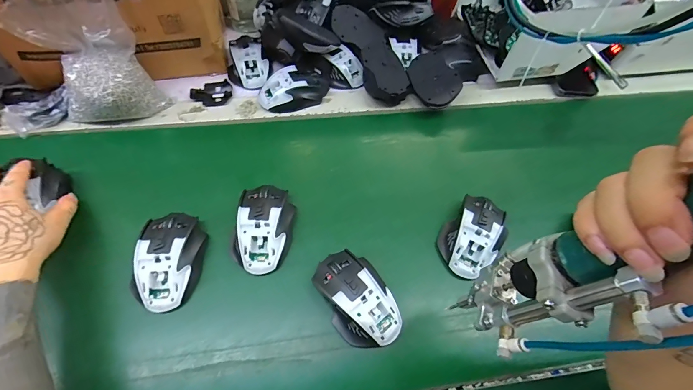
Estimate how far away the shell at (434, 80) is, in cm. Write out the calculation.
Opposite edges: (415, 57), (451, 101)
True size ≈ 9.4 cm
Apparent size = √((451 - 415)² + (101 - 57)²) = 57 px
Focal length ≈ 330 px
Distance from the camera = focal length · true size / apparent size = 330 · 9.4 / 57 = 54.4 cm
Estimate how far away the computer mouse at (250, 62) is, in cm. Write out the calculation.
Opposite edges: (250, 36), (250, 90)
True size ≈ 9.3 cm
Apparent size = 90 - 36 = 54 px
Distance from the camera = focal length · true size / apparent size = 330 · 9.3 / 54 = 56.8 cm
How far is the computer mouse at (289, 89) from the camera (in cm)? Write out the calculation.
Opposite edges: (258, 101), (328, 82)
True size ≈ 11.9 cm
Apparent size = √((328 - 258)² + (101 - 82)²) = 73 px
Distance from the camera = focal length · true size / apparent size = 330 · 11.9 / 73 = 53.8 cm
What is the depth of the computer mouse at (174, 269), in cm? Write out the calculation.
Opposite edges: (169, 213), (169, 312)
True size ≈ 11.7 cm
Apparent size = 312 - 213 = 99 px
Distance from the camera = focal length · true size / apparent size = 330 · 11.7 / 99 = 39.0 cm
